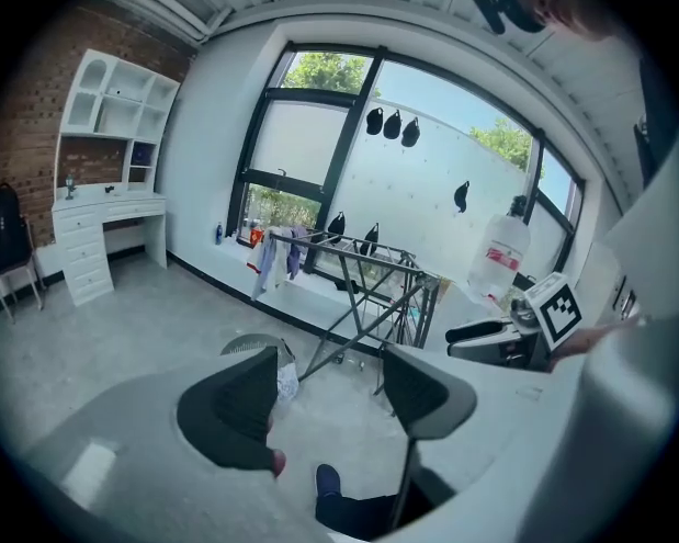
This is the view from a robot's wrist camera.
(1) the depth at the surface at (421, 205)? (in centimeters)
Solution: About 121.8 centimeters
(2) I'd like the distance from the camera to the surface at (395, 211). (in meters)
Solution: About 1.268 meters
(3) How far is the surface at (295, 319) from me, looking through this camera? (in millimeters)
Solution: About 1322 millimeters
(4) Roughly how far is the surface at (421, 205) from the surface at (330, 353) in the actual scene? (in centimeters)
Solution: About 136.8 centimeters
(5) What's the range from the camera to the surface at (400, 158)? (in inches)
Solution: About 44.1 inches
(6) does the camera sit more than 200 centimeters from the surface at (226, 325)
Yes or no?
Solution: No
